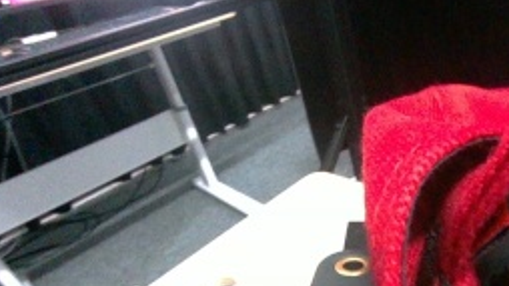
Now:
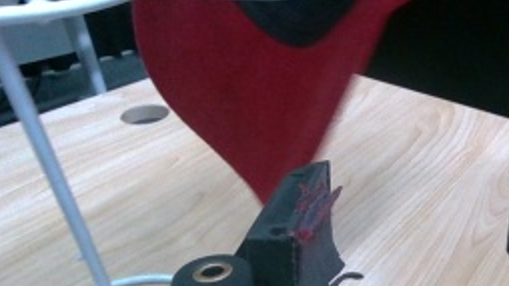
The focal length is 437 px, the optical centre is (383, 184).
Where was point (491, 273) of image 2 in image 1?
out of view
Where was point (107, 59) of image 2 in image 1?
[213, 136]
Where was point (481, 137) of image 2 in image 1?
out of view
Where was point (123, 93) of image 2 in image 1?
[198, 259]
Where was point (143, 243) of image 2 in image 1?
out of view
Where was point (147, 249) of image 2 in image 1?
out of view
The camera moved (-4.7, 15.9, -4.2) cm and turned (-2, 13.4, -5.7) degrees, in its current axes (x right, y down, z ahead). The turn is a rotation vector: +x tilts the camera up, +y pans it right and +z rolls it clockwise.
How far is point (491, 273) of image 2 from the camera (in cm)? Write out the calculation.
Match in image 1: out of view, so can't triangulate
Estimated depth ~ 32.2 cm
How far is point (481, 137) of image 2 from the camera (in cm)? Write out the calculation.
Match in image 1: out of view, so can't triangulate
Estimated depth ~ 49.4 cm
